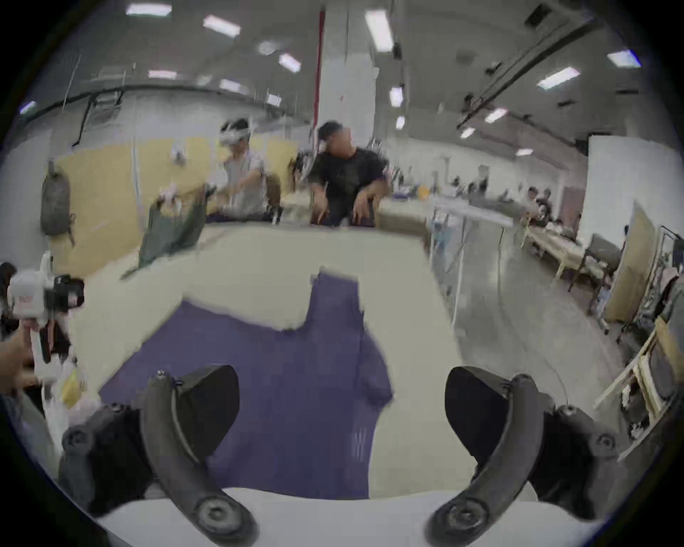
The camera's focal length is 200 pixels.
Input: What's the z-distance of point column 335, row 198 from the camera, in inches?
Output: 59.5 in
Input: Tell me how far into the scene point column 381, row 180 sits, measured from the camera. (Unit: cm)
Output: 137.6 cm
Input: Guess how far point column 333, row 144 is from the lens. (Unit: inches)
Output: 46.5 in
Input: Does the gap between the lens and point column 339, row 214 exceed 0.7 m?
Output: yep
